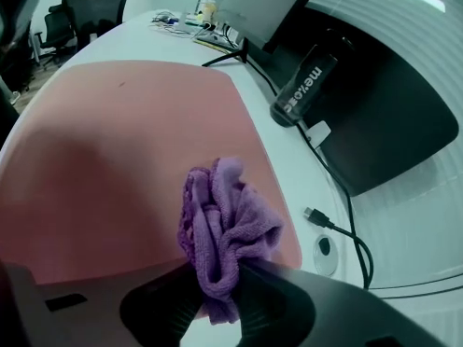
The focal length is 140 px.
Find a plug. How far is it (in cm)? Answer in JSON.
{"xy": [319, 218], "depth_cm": 16.8}
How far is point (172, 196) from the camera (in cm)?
13.5
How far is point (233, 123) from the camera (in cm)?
21.4
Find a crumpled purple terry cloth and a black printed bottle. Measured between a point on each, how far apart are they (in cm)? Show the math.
Crumpled purple terry cloth: at (226, 220), depth ≈ 10.4 cm
Black printed bottle: at (302, 86), depth ≈ 19.0 cm
Offset in the image plane ≈ 24.0 cm
Depth offset = 19.0 − 10.4 = 8.6 cm
Straight-line distance = √(offset in the image plane² + depth offset²) = √(24.0² + 8.6²) = 25.5 cm
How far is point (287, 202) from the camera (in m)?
0.18
